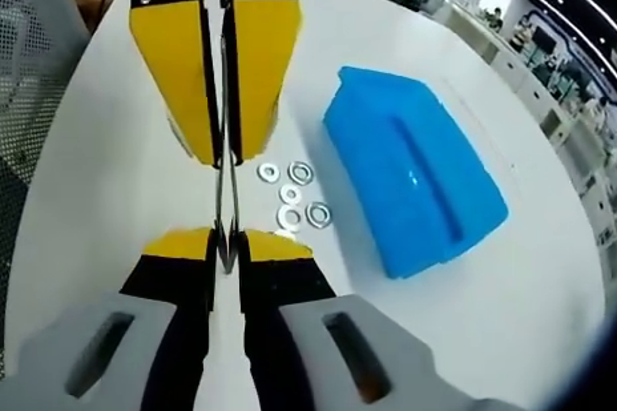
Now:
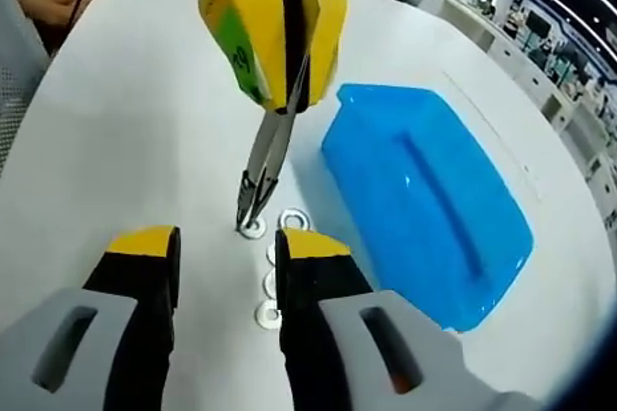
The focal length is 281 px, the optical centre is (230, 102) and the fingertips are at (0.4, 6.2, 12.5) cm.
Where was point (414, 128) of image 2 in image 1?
[405, 113]
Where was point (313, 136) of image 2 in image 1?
[316, 107]
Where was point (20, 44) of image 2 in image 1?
[65, 22]
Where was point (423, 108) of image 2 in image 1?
[413, 95]
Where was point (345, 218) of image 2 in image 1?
[345, 180]
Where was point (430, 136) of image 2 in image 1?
[419, 121]
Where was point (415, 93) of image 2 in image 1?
[406, 82]
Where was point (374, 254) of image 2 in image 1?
[369, 214]
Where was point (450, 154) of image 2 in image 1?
[436, 138]
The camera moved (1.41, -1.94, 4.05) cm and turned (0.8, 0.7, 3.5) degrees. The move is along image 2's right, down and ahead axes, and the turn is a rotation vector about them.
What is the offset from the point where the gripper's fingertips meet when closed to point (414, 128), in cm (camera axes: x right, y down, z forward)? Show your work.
In image 1: (405, 113)
Lens distortion: too large to triangulate
Depth by eye ≈ 21.6 cm
Right of the camera ≈ 16.8 cm
Down from the camera ≈ 2.3 cm
Offset = (right, down, depth) - fingertips = (16.8, 2.3, 21.6) - (0.4, 6.2, 12.5) = (16.4, -3.9, 9.1) cm
Between the fingers? no
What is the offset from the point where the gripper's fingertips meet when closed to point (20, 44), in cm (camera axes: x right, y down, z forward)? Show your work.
In image 1: (65, 22)
Lens distortion: too large to triangulate
Depth by eye ≈ 18.9 cm
Right of the camera ≈ -18.0 cm
Down from the camera ≈ -5.0 cm
Offset = (right, down, depth) - fingertips = (-18.0, -5.0, 18.9) - (0.4, 6.2, 12.5) = (-18.4, -11.2, 6.4) cm
Between the fingers? no
